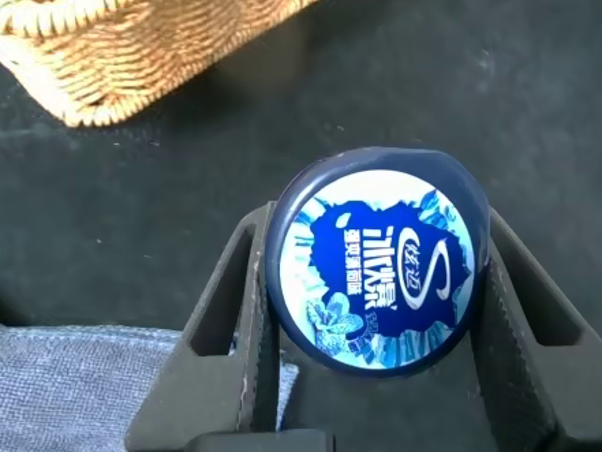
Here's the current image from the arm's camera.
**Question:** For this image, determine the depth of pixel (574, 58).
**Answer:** ~0.248 m

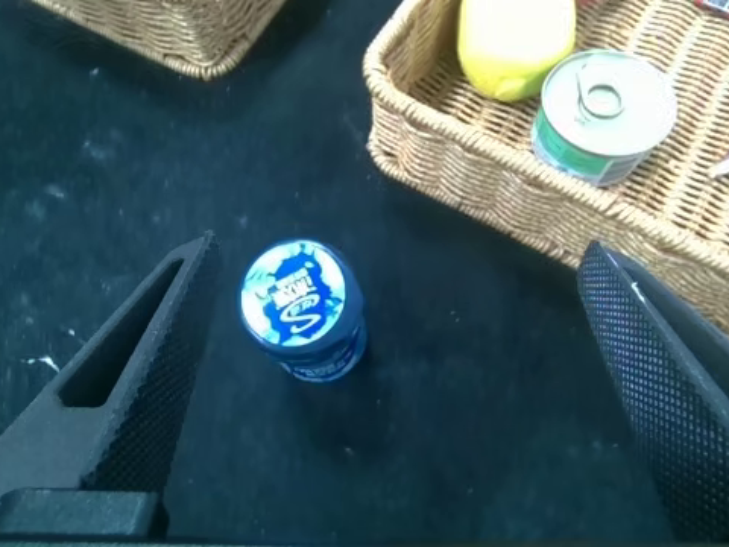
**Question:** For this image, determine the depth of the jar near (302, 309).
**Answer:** ~0.188 m

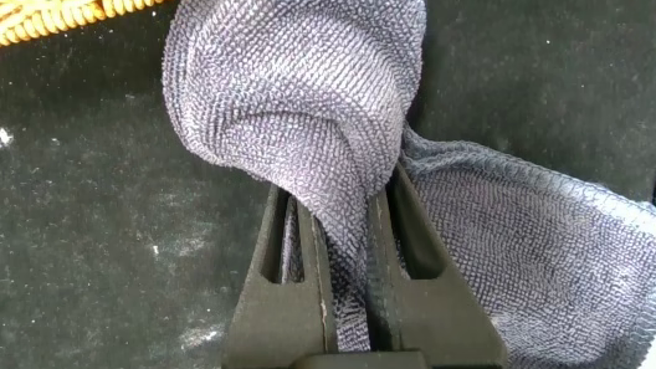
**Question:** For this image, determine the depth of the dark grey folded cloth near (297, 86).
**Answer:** ~0.080 m

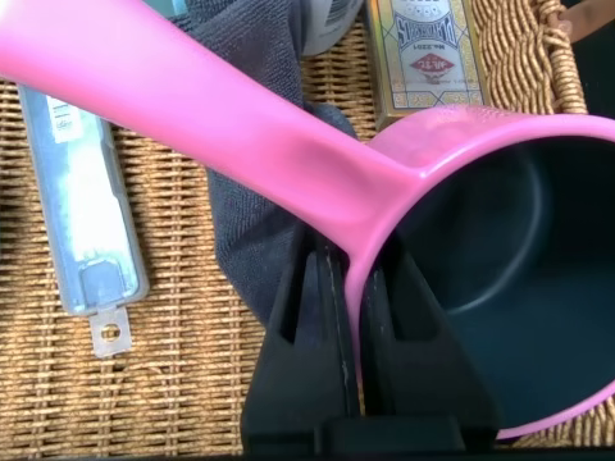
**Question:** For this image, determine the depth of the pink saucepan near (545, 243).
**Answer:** ~0.115 m

